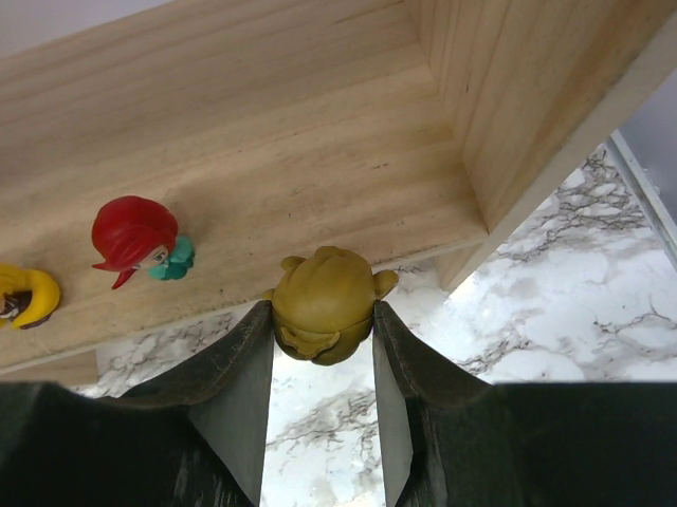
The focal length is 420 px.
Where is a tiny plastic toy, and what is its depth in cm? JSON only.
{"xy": [29, 293], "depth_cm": 21.2}
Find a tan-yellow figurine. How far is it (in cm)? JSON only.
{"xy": [325, 296], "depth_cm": 12.7}
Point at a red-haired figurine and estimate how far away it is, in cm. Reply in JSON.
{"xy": [134, 231], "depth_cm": 17.5}
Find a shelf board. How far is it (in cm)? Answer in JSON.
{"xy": [282, 121], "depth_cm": 23.0}
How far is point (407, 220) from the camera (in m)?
0.21
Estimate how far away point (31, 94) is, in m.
0.26
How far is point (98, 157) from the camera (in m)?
0.24
